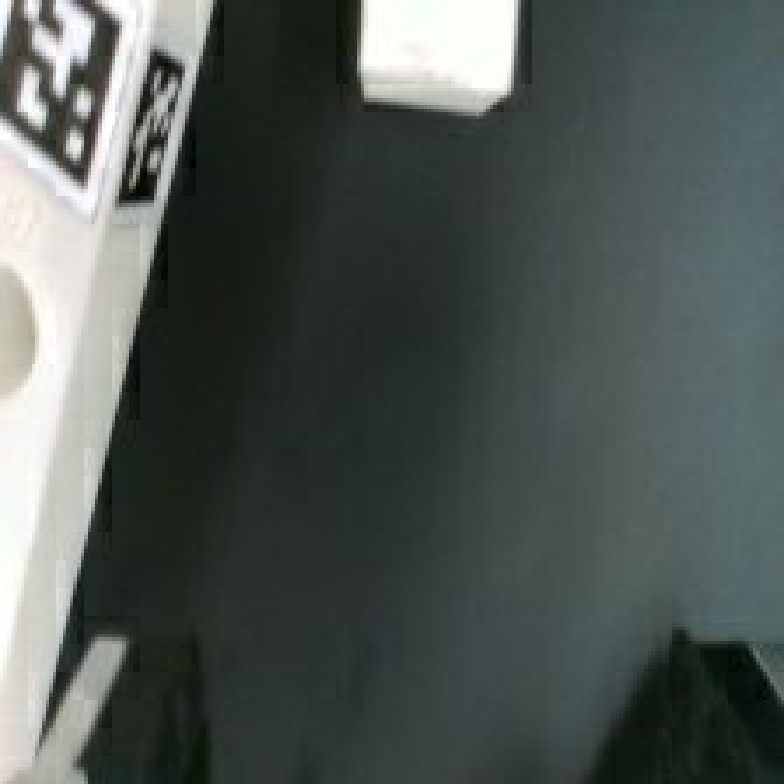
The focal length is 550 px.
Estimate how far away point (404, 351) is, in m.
0.15
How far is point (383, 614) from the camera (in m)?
0.16
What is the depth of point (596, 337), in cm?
14.9
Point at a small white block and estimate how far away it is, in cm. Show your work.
Location: (439, 47)
Opposite edges: (358, 57), (516, 57)
Apparent size = 516 − 358 = 158 px
True size ≈ 3.2 cm
Distance from the camera = focal length × true size / apparent size = 550 × 3.2 / 158 = 11.1 cm
